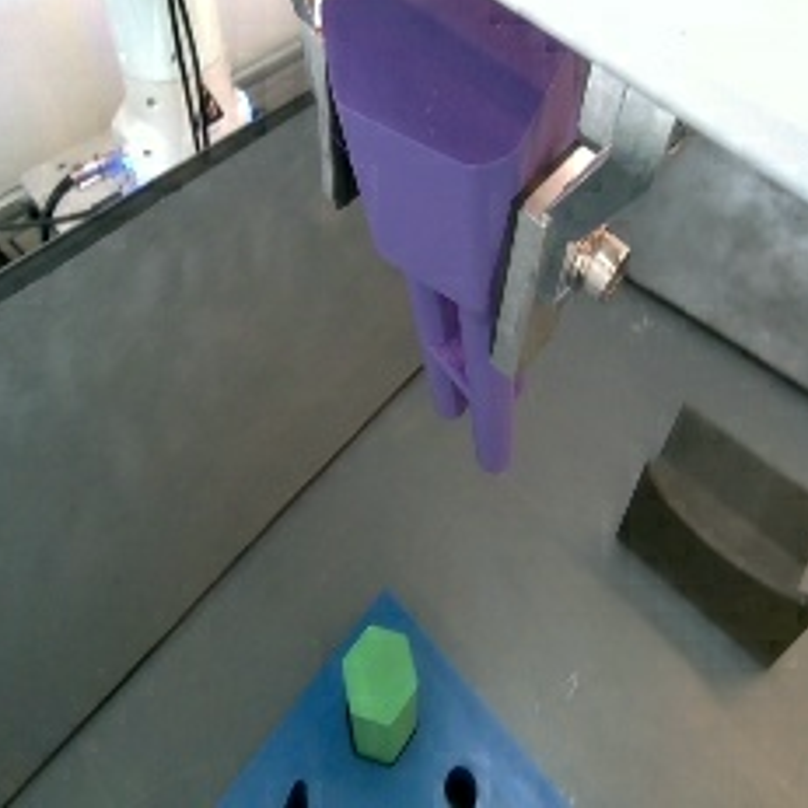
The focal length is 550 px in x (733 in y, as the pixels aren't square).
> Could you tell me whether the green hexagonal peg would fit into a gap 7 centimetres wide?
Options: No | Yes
Yes
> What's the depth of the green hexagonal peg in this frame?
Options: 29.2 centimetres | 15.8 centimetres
29.2 centimetres
